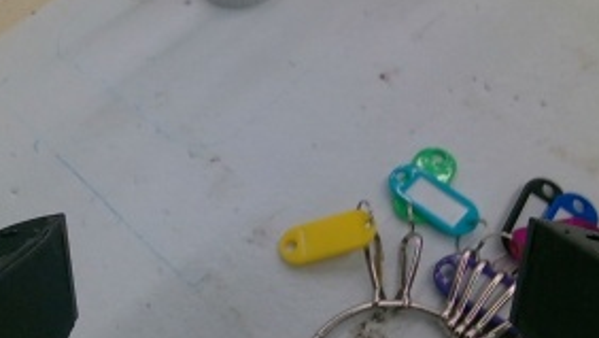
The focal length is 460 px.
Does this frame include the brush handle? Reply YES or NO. NO
Locate a blue tag and estimate the distance from the camera (centimeters). (434,200), 23.1 centimeters
Is there a yellow tag in view? Reply YES or NO. YES
